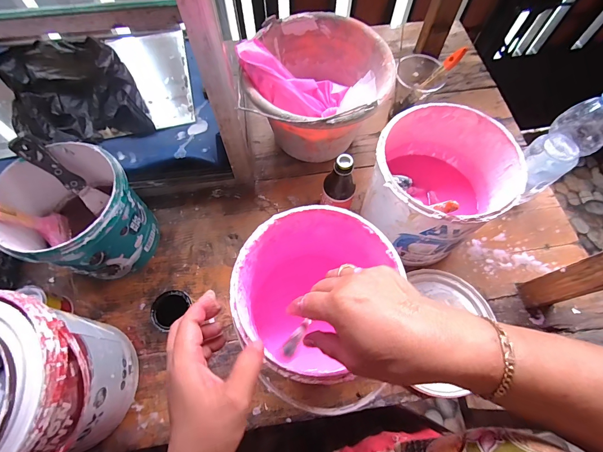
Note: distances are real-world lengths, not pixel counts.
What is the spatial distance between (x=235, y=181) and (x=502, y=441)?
1.705 feet

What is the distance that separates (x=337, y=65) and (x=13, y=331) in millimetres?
613

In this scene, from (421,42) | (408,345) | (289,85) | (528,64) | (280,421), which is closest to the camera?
(408,345)

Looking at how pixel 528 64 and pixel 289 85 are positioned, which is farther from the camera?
pixel 528 64

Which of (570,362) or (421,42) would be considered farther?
(421,42)

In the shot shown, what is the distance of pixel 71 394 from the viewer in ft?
1.10

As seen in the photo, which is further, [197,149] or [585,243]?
[585,243]

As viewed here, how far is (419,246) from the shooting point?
0.47 metres

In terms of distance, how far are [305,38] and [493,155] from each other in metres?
0.37

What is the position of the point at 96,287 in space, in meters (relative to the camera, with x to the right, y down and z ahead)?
(-0.332, 0.100, 0.523)

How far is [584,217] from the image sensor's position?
1.36m

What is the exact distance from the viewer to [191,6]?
306 mm

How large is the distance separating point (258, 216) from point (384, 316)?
38.1 centimetres

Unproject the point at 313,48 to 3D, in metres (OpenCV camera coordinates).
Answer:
(0.022, -0.327, 0.595)

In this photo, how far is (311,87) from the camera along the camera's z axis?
1.816 feet

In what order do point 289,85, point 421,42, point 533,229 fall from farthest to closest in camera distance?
point 421,42, point 533,229, point 289,85

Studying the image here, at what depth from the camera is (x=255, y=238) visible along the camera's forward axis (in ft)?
1.17

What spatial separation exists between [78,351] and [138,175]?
1.012ft

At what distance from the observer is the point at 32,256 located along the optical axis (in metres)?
0.39

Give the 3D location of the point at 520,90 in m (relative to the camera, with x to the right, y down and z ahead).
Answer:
(0.769, -0.476, 1.135)

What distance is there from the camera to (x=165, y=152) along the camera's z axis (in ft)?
1.89

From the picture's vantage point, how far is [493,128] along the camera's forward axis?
432 mm

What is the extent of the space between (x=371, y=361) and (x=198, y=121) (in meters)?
0.54
